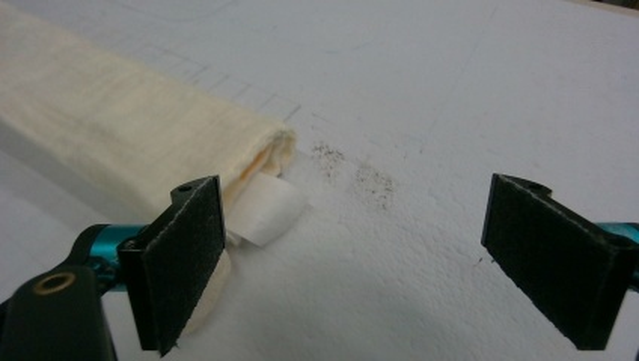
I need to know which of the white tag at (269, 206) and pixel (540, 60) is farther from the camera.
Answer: Pixel (540, 60).
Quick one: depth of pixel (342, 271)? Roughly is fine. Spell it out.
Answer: Fourteen centimetres.
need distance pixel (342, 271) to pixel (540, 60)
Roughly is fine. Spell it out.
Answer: Twenty-two centimetres.
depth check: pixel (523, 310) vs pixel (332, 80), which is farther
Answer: Pixel (332, 80).
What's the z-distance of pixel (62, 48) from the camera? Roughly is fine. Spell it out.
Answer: Nineteen centimetres.
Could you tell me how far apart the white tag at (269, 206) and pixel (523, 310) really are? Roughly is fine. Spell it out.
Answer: Eleven centimetres.
